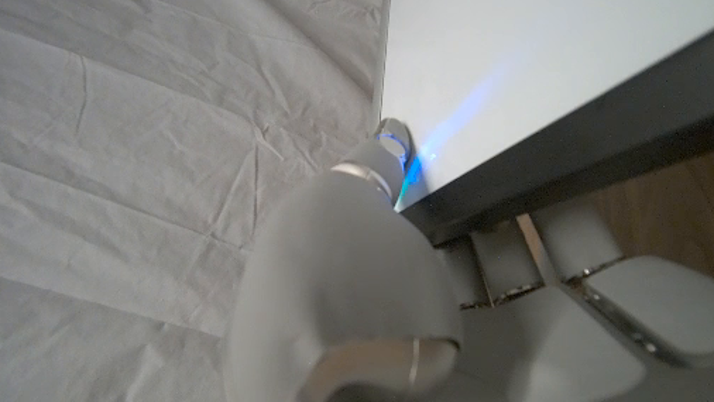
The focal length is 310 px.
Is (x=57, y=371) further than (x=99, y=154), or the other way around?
(x=99, y=154)

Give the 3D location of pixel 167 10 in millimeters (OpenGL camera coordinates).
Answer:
(-357, 329, -661)

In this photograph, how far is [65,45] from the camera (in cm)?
55.8

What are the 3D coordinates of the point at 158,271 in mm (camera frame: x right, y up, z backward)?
(-254, -86, -420)

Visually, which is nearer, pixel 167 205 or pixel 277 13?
pixel 167 205

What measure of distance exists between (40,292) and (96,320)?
0.067m

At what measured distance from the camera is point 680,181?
168mm

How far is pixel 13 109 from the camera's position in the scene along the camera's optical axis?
483 millimetres

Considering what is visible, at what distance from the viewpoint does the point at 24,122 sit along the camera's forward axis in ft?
1.565

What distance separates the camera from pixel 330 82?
0.641 meters

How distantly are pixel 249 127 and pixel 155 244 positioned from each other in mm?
222

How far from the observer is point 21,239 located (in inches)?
15.87

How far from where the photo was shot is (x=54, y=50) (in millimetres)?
549

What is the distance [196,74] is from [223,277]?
0.349 meters

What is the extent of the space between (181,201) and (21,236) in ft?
0.548

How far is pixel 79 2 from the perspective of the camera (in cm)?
61.9

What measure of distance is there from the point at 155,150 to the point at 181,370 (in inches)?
11.72

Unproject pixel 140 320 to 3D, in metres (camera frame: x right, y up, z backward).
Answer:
(-0.259, -0.134, -0.388)

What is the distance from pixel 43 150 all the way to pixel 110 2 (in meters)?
0.321

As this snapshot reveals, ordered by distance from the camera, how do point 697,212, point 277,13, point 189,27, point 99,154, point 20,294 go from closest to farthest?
point 697,212 < point 20,294 < point 99,154 < point 189,27 < point 277,13

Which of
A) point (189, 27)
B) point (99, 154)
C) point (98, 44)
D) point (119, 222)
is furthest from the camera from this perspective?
point (189, 27)

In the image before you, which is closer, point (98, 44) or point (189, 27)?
point (98, 44)

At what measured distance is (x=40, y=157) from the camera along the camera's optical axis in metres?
0.457
